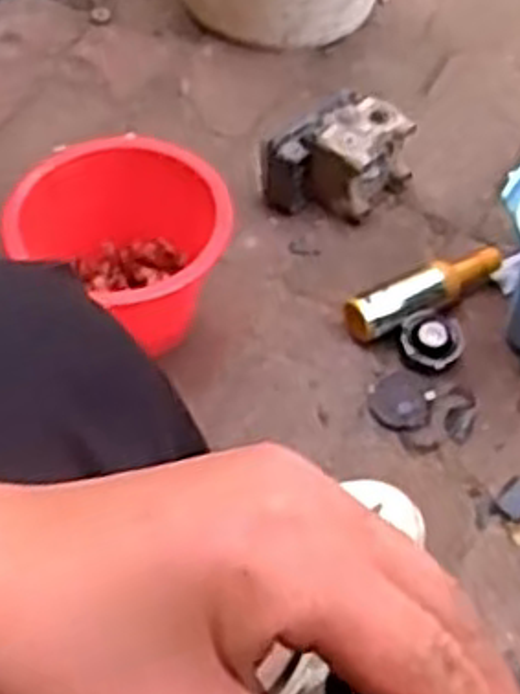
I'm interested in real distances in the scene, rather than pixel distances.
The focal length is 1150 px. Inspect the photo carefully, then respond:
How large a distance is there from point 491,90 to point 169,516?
1.008m

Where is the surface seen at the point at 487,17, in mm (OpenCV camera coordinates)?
(242, -351, 1229)

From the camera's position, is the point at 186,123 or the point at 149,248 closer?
the point at 149,248

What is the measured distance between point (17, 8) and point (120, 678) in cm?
113.6

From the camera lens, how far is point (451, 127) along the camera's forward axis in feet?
3.719

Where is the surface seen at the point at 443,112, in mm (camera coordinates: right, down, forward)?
(182, -233, 1148)

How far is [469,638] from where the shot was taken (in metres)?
0.247

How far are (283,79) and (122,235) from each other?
0.306m

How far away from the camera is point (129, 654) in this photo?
0.760ft

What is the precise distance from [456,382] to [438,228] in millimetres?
165

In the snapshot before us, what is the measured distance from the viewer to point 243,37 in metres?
1.197

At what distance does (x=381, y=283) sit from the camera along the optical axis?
3.329ft

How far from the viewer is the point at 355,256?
105.3 centimetres

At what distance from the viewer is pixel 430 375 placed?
0.968 m

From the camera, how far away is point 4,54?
3.981 feet

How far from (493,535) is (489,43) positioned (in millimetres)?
558

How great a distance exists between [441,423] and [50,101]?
1.754 ft

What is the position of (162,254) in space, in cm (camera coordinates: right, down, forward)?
(-8.4, -8.0, 98.5)

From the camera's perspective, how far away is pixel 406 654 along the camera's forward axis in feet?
0.751
